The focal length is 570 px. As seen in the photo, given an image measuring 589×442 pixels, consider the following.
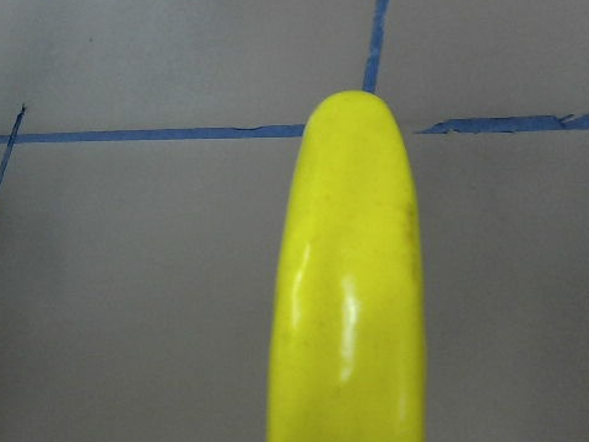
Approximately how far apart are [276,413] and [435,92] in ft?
1.012

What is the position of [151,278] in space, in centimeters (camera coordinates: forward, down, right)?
(45.2, 4.6, -11.4)

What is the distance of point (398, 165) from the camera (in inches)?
5.88

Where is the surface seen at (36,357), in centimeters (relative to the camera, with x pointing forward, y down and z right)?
(48.5, 11.8, -22.2)

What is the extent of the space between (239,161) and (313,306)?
0.332 meters

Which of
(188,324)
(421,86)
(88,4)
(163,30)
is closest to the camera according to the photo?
(421,86)

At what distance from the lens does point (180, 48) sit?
518mm

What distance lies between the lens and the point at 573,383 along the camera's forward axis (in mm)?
299

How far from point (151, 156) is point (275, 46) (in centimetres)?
14.3

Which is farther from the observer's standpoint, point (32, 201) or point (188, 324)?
point (32, 201)

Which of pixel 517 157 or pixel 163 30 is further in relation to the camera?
pixel 163 30

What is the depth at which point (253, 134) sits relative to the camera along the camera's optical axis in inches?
17.65

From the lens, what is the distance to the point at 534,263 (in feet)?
1.067

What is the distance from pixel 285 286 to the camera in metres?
0.132

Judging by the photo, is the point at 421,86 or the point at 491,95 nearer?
the point at 491,95

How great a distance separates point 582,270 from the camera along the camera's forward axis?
0.313m

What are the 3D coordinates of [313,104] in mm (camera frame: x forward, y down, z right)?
(430, -88, 14)

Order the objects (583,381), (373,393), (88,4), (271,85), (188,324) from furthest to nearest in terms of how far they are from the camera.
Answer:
(88,4)
(271,85)
(188,324)
(583,381)
(373,393)

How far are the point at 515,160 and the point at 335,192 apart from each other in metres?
0.244

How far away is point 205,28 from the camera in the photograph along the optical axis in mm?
511

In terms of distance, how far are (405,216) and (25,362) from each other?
45.6cm

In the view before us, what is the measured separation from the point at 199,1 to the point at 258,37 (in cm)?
9.0

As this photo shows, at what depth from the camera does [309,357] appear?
120 millimetres
